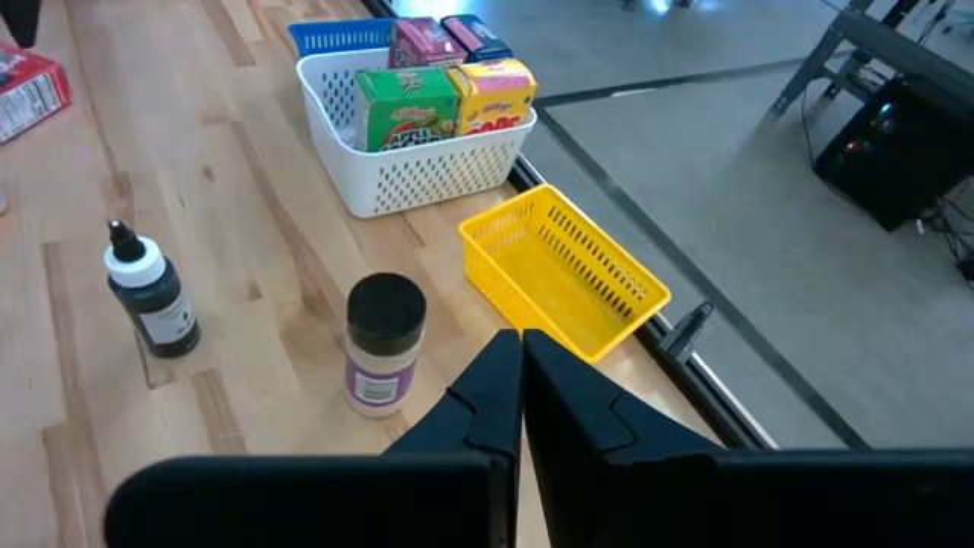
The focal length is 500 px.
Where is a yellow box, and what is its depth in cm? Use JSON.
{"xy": [495, 84], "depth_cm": 41.0}
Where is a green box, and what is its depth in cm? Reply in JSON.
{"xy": [407, 98], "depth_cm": 37.6}
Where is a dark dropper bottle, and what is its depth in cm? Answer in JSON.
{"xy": [143, 279], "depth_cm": 28.1}
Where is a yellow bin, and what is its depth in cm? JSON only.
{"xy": [569, 288], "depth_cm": 45.4}
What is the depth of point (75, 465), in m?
0.292
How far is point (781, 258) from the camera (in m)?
1.847
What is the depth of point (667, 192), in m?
1.949
